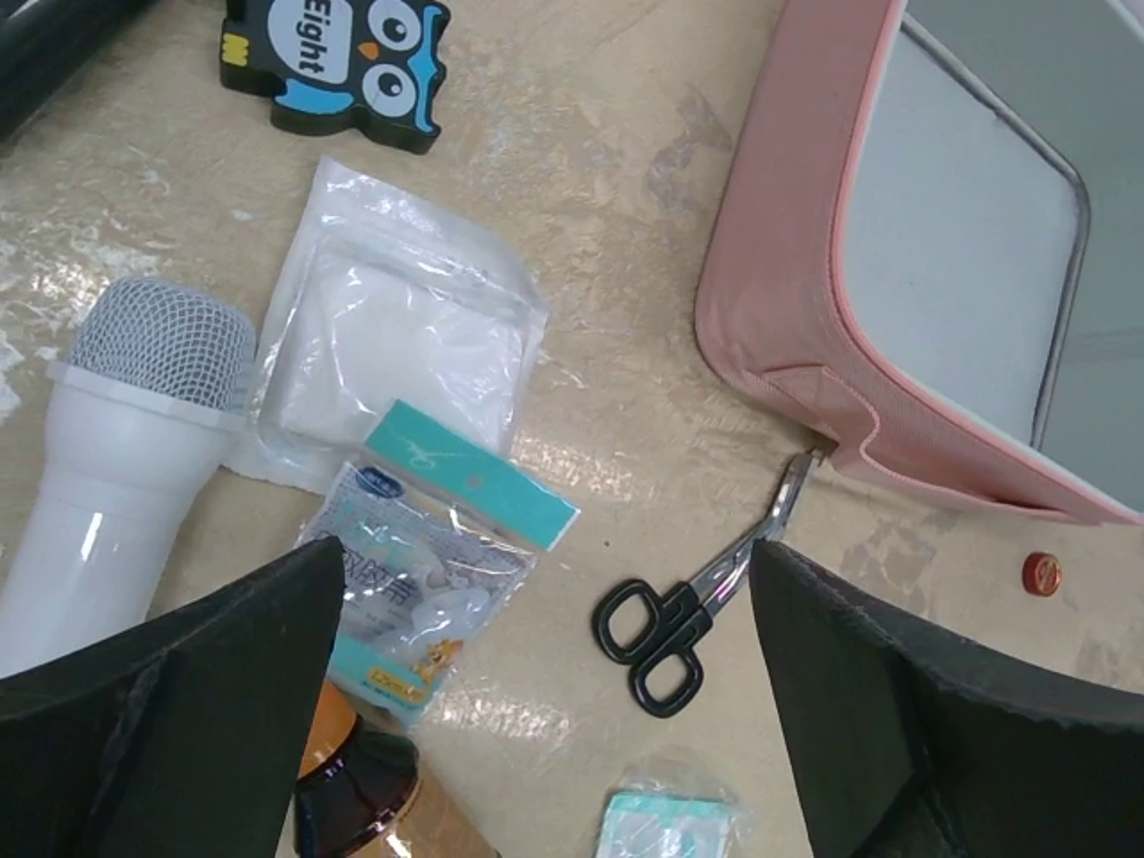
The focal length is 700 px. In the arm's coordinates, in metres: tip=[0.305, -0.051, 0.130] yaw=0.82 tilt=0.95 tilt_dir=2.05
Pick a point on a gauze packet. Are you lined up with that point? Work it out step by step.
Gauze packet: at (392, 320)
Going straight down, the gripper lands at: (431, 514)
Gap right in the picture ≈ -0.014 m
Gap up in the picture ≈ 0.065 m
Picture right, in the arm's axes = (cos(yaw), sin(yaw)) = (cos(0.82), sin(0.82)) = (0.682, 0.731)
Picture up, in the arm's axes = (-sin(yaw), cos(yaw)) = (-0.731, 0.682)
Move = gap right * picture right + gap up * picture up = -0.014 * (0.682, 0.731) + 0.065 * (-0.731, 0.682) = (-0.057, 0.034) m
Target = tip + move = (0.305, -0.051) + (-0.057, 0.034) = (0.248, -0.017) m
Distance to move = sqrt((-0.057)^2 + 0.034^2) = 0.066 m
Lined up (within 0.02 m)? 0.066 >= 0.02, so no
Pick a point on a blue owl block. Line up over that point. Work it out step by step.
Blue owl block: at (340, 54)
Going straight down, the gripper lands at: (431, 514)
Gap right in the picture ≈ -0.034 m
Gap up in the picture ≈ 0.149 m
Picture right, in the arm's axes = (cos(yaw), sin(yaw)) = (cos(0.82), sin(0.82)) = (0.682, 0.731)
Picture up, in the arm's axes = (-sin(yaw), cos(yaw)) = (-0.731, 0.682)
Move = gap right * picture right + gap up * picture up = -0.034 * (0.682, 0.731) + 0.149 * (-0.731, 0.682) = (-0.132, 0.077) m
Target = tip + move = (0.305, -0.051) + (-0.132, 0.077) = (0.173, 0.026) m
Distance to move = sqrt((-0.132)^2 + 0.077^2) = 0.153 m
Lined up to begin with (within 0.02 m)? 0.153 >= 0.02, so no
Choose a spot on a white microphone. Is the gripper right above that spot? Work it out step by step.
White microphone: at (115, 447)
Going straight down, the gripper lands at: (431, 514)
Gap right in the picture ≈ -0.088 m
Gap up in the picture ≈ 0.021 m
Picture right, in the arm's axes = (cos(yaw), sin(yaw)) = (cos(0.82), sin(0.82)) = (0.682, 0.731)
Picture up, in the arm's axes = (-sin(yaw), cos(yaw)) = (-0.731, 0.682)
Move = gap right * picture right + gap up * picture up = -0.088 * (0.682, 0.731) + 0.021 * (-0.731, 0.682) = (-0.075, -0.050) m
Target = tip + move = (0.305, -0.051) + (-0.075, -0.050) = (0.230, -0.101) m
Distance to move = sqrt((-0.075)^2 + (-0.050)^2) = 0.090 m
Lined up (within 0.02 m)? 0.090 >= 0.02, so no
